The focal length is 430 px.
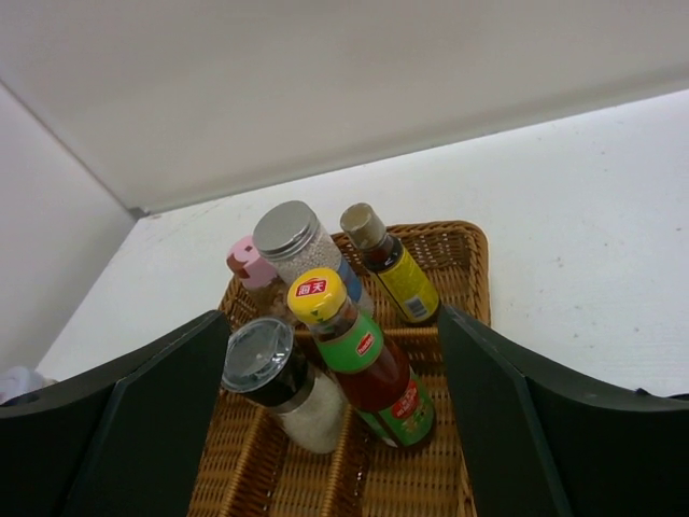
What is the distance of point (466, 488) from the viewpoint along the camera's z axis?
0.867ft

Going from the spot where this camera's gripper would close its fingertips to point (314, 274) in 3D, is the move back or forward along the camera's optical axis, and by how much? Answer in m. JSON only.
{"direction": "forward", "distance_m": 0.096}

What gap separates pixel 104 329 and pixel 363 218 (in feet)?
1.762

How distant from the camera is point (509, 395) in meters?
0.083

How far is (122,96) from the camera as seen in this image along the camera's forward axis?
0.705 m

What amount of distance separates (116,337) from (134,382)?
2.076 ft

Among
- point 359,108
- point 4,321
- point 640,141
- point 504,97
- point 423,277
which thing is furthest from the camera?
point 4,321

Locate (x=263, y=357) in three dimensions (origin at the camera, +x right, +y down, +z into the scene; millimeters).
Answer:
(-59, 67, 299)

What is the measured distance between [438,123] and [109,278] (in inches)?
24.75

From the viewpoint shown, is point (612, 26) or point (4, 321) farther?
point (4, 321)

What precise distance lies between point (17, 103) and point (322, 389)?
0.805 metres

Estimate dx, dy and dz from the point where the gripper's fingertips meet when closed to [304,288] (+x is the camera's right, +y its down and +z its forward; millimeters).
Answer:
(-19, -5, 90)

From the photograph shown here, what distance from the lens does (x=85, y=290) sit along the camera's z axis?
2.718 feet

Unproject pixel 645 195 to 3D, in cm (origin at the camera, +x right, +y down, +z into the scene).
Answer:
(30.4, -6.8, 42.5)

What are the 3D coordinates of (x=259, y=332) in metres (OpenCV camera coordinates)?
(-0.065, 0.053, 0.318)

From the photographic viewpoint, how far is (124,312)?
0.667m

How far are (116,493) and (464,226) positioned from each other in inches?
14.74

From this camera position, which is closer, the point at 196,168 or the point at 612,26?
the point at 612,26

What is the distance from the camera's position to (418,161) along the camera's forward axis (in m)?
0.617

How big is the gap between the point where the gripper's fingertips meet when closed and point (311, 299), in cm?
8.3

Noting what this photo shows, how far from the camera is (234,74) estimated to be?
25.02 inches

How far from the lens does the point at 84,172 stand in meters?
0.855

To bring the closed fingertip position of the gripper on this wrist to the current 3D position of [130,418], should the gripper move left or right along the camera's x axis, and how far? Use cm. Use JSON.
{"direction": "left", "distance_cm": 3.7}

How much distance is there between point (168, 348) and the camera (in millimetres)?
104

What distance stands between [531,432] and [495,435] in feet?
0.065

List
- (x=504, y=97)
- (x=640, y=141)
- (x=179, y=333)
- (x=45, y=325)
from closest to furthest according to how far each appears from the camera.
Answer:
(x=179, y=333), (x=640, y=141), (x=504, y=97), (x=45, y=325)

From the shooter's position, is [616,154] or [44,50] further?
[44,50]
